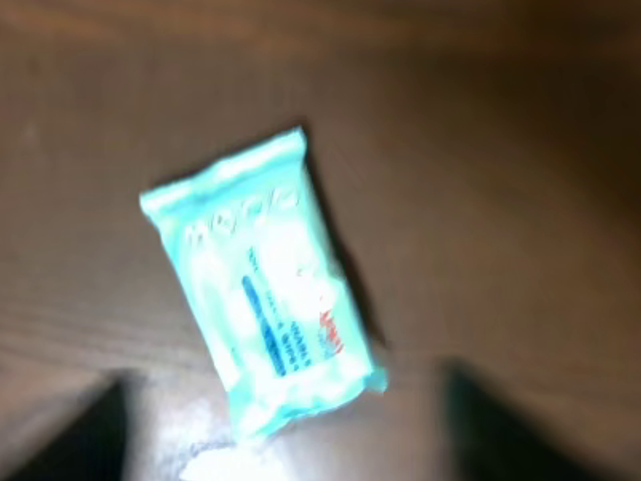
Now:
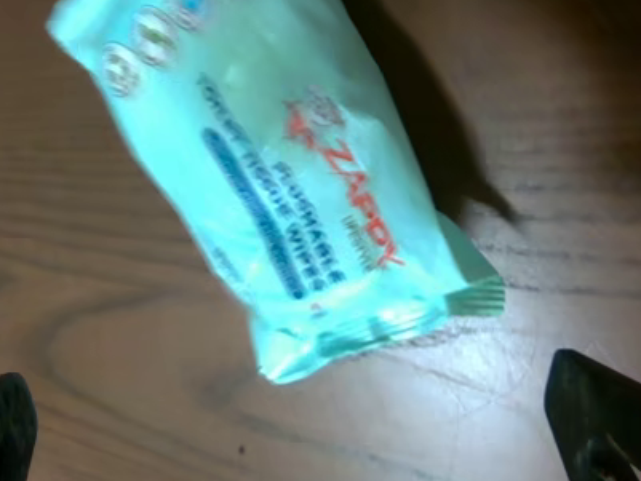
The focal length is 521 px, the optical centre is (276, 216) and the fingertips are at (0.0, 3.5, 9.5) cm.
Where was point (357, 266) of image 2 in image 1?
[321, 356]
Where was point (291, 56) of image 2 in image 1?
[304, 247]
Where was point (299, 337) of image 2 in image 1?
[266, 407]
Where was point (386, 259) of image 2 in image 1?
[336, 354]
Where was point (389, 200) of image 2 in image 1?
[342, 324]
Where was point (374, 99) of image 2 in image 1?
[342, 275]
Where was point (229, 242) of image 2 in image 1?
[242, 341]
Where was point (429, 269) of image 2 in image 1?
[359, 361]
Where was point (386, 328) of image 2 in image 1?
[320, 401]
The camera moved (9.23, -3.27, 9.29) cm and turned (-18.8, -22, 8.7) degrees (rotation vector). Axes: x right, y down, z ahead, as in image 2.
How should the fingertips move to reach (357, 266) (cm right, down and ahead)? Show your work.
Match in image 1: (321, 356)
Lens distortion: small
Without the rotation = (321, 356) rotated by (18.8, 22, -8.7) degrees = (547, 161)
Disparity in x = 547 - 357 = 190 px
Pixels from centre = 547 - 276 = 271 px
Depth = (focal length × move right - pixels from centre × move ahead) / disparity = (521 × 9.23 - 271 × 9.29) / 190 = (4808.83 - 2517.59) / 190 = 2291.24 / 190 = 12.1 cm
Right of the camera = (x - centre x) × depth / focal length = (357 - 276) × 12.1 / 521 = 1.9 cm
Down from the camera = (y - centre y) × depth / focal length = (266 - 216) × 12.1 / 521 = 1.2 cm
From the fingertips = (right, down, depth) - fingertips = (1.9, 1.2, 12.1) - (0.0, 3.5, 9.5) = (1.9, -2.3, 2.6) cm
Between the fingers? no
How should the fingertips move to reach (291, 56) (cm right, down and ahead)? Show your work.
Match in image 1: (304, 247)
Lens distortion: small
Without the rotation = (304, 247) rotated by (18.8, 22, -8.7) degrees = (517, 42)
Disparity in x = 517 - 291 = 226 px
Pixels from centre = 517 - 276 = 241 px
Depth = (focal length × move right - pixels from centre × move ahead) / disparity = (521 × 9.23 - 241 × 9.29) / 226 = (4808.83 - 2238.89) / 226 = 2569.94 / 226 = 11.4 cm
Right of the camera = (x - centre x) × depth / focal length = (291 - 276) × 11.4 / 521 = 0.3 cm
Down from the camera = (y - centre y) × depth / focal length = (56 - 216) × 11.4 / 521 = -3.5 cm
From the fingertips = (right, down, depth) - fingertips = (0.3, -3.5, 11.4) - (0.0, 3.5, 9.5) = (0.3, -7.0, 1.9) cm
Between the fingers? no
